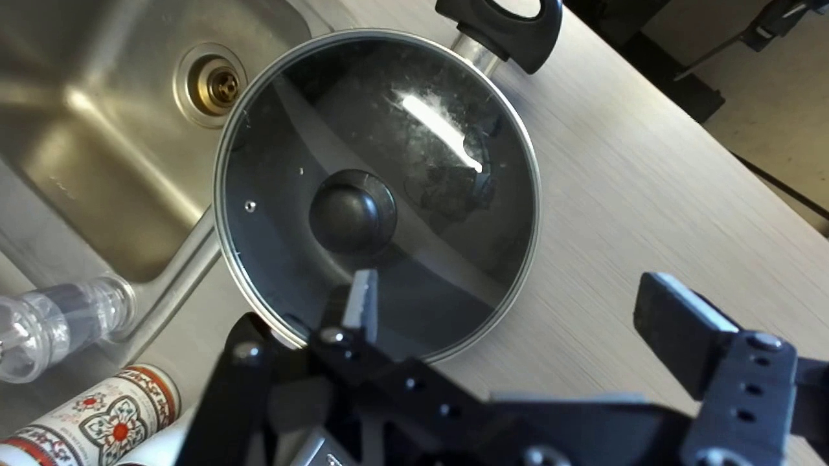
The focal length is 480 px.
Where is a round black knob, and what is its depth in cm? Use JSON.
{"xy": [352, 215], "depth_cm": 28.6}
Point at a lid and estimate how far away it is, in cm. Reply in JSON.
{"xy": [392, 202], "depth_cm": 30.4}
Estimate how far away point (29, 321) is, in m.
0.432
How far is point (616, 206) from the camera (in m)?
0.404
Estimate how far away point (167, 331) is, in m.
0.548
